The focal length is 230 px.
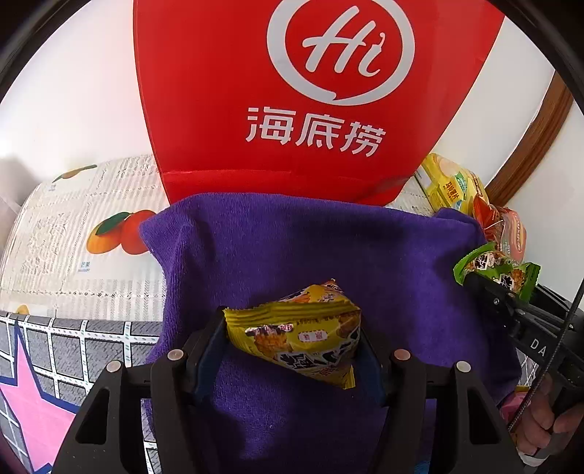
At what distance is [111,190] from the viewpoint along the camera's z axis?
7.23 inches

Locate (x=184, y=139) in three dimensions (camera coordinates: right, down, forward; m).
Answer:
(-0.068, -0.075, 0.121)

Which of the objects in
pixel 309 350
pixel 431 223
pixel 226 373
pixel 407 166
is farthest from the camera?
pixel 431 223

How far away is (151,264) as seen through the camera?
0.155 meters

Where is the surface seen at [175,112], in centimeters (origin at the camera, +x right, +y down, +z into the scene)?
(-6.7, -8.4, 10.2)

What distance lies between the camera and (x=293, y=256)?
0.171m

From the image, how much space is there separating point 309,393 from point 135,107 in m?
0.315

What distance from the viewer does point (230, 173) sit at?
155 mm

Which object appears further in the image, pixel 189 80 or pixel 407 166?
pixel 407 166

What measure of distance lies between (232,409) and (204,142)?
17.2 cm

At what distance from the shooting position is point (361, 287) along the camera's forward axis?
0.571 ft

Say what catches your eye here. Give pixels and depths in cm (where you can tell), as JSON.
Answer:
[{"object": "pink star", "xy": [33, 394]}, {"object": "green packet", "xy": [496, 270]}, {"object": "small yellow snack packet", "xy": [299, 335], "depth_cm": 8.4}, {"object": "purple towel", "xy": [292, 241], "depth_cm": 17.2}, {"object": "fruit-print mat", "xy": [73, 237]}, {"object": "tall red paper bag", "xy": [310, 102], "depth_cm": 11.1}]

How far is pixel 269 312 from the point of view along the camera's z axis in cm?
9.1

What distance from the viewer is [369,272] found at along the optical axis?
182 mm

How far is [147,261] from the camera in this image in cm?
15.6

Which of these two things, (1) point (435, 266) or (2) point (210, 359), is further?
(1) point (435, 266)

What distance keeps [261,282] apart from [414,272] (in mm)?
143

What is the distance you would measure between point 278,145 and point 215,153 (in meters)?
0.043
